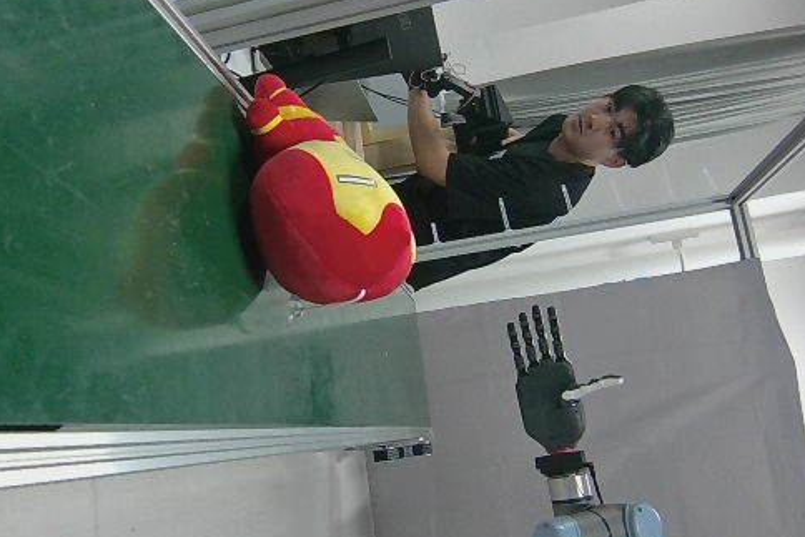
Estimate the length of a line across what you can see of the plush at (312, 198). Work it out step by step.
Real size: about 10.5 cm
Endpoints: (262, 249), (356, 155)
Size in the image = sqrt((356 - 262)^2 + (249 - 155)^2) = 133 px
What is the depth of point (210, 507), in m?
0.915
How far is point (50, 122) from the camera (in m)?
0.320
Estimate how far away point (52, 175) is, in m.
0.314
